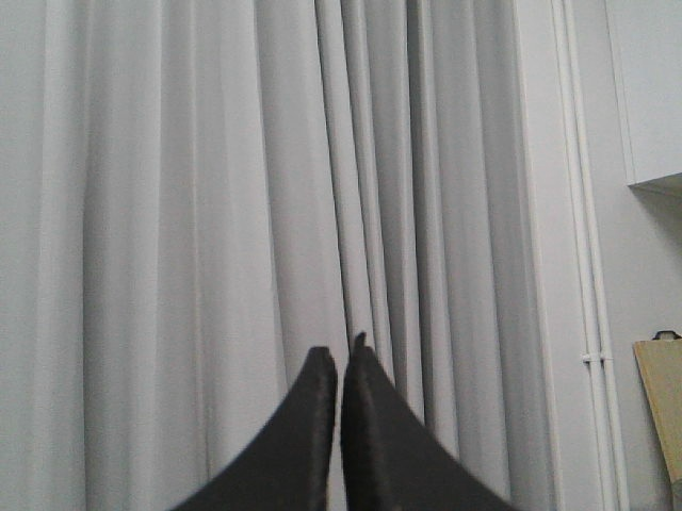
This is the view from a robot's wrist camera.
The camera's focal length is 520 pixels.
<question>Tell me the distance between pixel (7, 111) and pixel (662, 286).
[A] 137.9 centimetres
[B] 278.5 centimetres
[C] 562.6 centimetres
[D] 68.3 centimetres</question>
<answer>[A] 137.9 centimetres</answer>
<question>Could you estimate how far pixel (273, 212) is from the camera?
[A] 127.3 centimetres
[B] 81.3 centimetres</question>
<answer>[B] 81.3 centimetres</answer>
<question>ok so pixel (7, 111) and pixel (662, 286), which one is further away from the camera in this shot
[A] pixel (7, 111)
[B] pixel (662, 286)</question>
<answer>[B] pixel (662, 286)</answer>
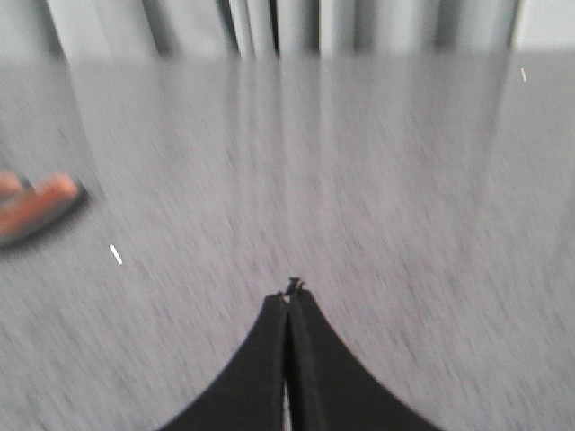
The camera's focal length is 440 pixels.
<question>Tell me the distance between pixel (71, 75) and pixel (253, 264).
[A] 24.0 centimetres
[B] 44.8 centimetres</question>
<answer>[B] 44.8 centimetres</answer>
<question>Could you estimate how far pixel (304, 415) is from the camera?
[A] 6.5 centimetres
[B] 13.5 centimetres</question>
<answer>[A] 6.5 centimetres</answer>
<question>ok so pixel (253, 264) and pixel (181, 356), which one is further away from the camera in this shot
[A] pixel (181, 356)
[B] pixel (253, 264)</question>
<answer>[B] pixel (253, 264)</answer>
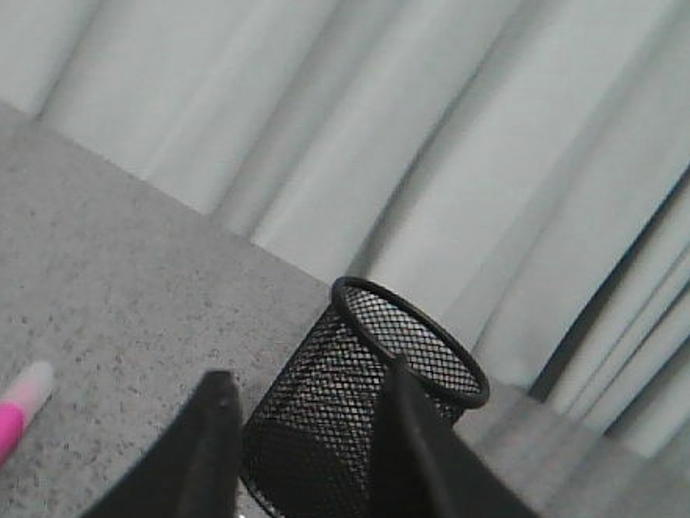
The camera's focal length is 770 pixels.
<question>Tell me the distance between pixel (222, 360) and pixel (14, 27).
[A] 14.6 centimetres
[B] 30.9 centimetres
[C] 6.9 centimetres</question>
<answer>[B] 30.9 centimetres</answer>
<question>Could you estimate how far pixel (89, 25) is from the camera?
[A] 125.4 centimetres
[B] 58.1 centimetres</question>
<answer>[B] 58.1 centimetres</answer>
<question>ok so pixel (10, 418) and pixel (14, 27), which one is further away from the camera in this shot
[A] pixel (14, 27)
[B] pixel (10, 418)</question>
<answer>[A] pixel (14, 27)</answer>
